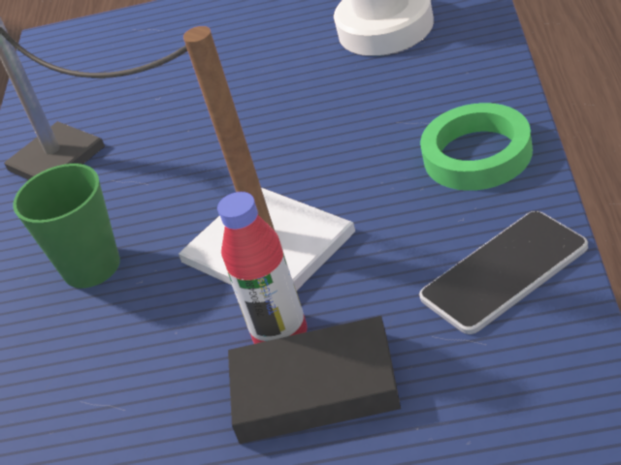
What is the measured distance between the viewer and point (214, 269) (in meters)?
1.089

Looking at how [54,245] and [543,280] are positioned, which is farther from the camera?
[54,245]

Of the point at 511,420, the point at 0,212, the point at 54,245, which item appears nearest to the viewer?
the point at 511,420

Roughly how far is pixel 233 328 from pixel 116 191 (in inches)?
10.64

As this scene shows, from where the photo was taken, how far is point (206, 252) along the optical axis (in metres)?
1.108

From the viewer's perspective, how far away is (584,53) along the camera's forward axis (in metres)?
2.324

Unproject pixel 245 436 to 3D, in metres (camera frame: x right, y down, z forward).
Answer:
(-0.052, 0.164, 0.937)

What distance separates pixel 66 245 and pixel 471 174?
0.384 meters

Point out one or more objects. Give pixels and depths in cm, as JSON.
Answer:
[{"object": "phone", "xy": [503, 271], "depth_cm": 101.2}, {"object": "cup", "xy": [75, 232], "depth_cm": 107.6}]

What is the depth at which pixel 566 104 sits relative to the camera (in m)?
2.217

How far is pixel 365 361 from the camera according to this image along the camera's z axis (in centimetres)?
94.6

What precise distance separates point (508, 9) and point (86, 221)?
560 mm

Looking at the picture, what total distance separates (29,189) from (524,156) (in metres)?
0.473

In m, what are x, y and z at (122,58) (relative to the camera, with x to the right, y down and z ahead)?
(-0.232, -0.215, 1.442)

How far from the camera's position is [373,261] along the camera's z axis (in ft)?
3.511

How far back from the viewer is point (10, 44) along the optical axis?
3.949 feet

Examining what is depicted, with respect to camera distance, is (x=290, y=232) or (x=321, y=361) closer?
(x=321, y=361)

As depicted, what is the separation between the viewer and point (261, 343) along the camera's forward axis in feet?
3.240
